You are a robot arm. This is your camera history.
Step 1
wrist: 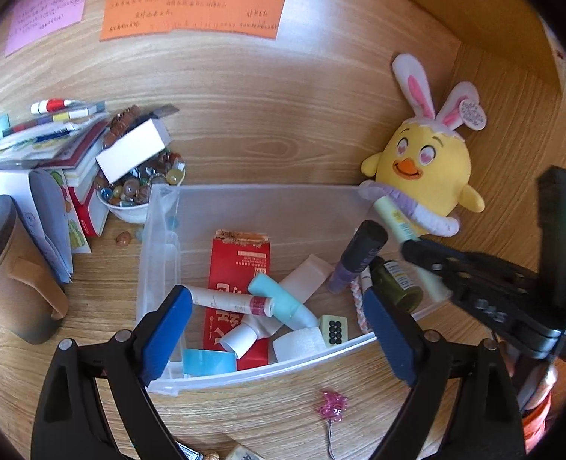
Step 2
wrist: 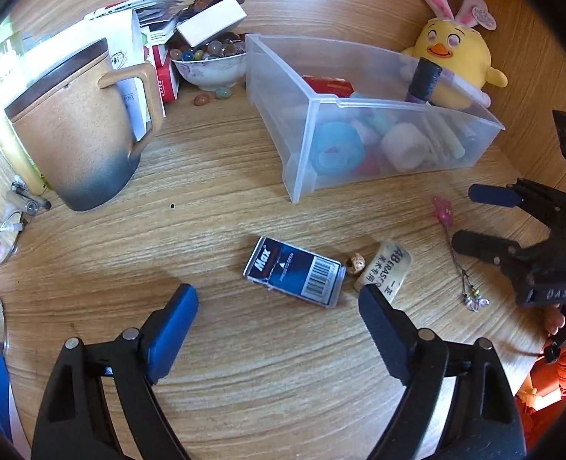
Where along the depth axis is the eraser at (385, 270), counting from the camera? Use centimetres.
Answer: 12.4cm
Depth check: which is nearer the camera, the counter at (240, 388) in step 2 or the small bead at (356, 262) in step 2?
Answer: The counter
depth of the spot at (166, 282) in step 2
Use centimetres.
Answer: 12.1cm
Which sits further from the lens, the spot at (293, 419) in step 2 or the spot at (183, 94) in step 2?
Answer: The spot at (183, 94) in step 2
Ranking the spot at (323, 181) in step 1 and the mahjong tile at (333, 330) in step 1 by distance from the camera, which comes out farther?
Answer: The spot at (323, 181) in step 1
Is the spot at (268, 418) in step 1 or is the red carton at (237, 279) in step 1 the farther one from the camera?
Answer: The red carton at (237, 279) in step 1
